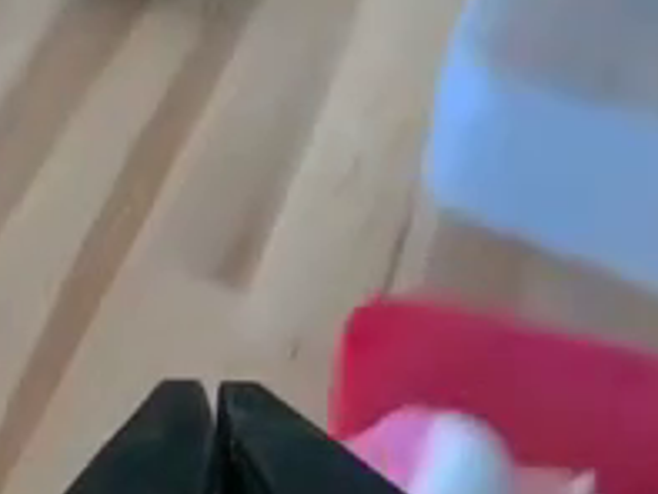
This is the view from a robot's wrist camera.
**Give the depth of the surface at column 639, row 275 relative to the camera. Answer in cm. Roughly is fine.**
42

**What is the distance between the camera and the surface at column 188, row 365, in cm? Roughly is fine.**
35

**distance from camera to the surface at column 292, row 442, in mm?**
89

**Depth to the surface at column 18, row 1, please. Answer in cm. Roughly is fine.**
45

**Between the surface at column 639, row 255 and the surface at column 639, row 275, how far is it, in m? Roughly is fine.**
0.01

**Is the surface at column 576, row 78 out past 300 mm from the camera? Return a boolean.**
true

